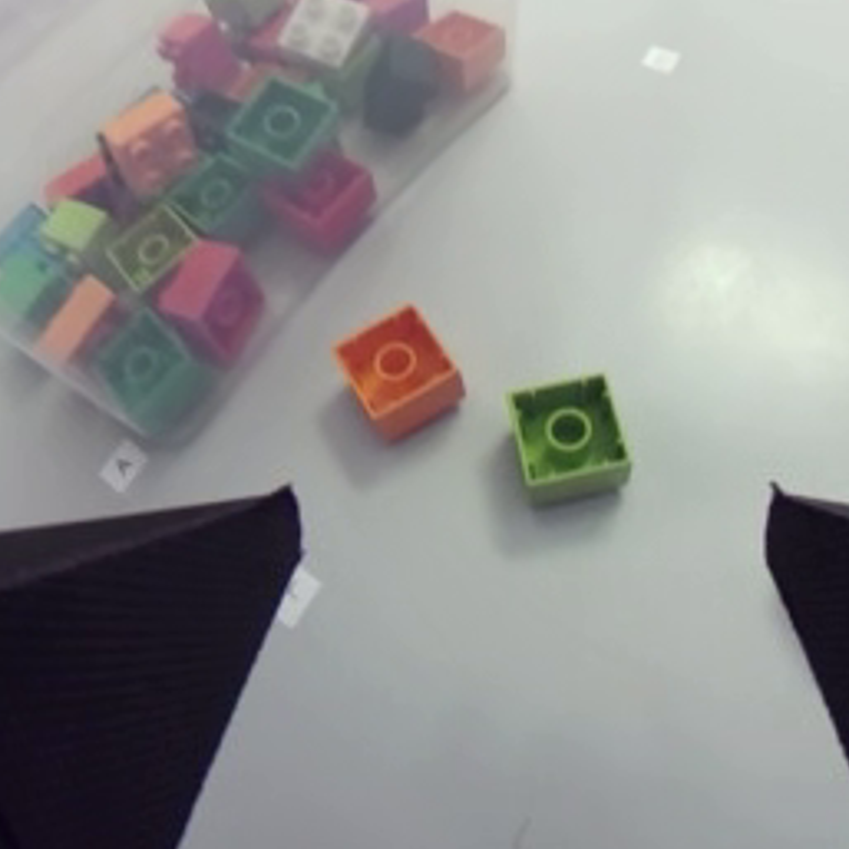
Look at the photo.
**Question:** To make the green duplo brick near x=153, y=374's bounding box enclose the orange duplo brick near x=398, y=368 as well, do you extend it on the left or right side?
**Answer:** Right.

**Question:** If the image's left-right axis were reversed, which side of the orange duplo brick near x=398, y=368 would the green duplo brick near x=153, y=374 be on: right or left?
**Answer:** Right.

